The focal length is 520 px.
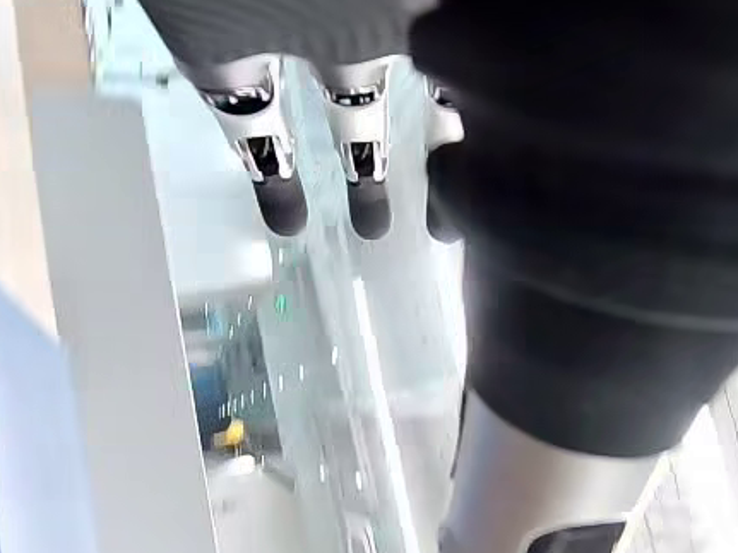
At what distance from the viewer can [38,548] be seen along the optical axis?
0.182 metres

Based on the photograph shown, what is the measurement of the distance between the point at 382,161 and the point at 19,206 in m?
0.431

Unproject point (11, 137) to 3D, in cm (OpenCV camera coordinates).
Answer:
(-29.7, -11.4, 49.0)

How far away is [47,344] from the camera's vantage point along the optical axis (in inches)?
10.40

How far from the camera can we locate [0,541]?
0.147 meters

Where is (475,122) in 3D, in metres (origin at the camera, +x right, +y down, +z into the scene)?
(0.011, -0.016, 0.054)

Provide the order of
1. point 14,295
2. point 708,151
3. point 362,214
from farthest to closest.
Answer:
point 14,295 → point 362,214 → point 708,151

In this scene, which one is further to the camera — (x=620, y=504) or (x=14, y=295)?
(x=14, y=295)

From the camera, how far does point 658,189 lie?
0.139 feet

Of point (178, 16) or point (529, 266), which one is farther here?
point (178, 16)

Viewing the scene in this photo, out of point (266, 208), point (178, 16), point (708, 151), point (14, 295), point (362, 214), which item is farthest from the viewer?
point (14, 295)

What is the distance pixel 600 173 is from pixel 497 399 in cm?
2.5

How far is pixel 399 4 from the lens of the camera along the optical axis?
0.209 ft

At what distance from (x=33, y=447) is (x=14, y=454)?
0.099 feet

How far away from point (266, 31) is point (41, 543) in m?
0.197

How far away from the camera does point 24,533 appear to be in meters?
0.169

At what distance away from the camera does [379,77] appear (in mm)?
106

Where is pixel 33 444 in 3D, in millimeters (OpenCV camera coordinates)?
(-120, 61, 200)

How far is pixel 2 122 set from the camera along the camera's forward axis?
458 millimetres

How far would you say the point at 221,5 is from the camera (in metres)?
0.069

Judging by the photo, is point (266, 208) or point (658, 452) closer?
point (658, 452)

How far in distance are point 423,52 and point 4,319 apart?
182 millimetres

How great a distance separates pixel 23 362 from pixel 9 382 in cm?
2.4
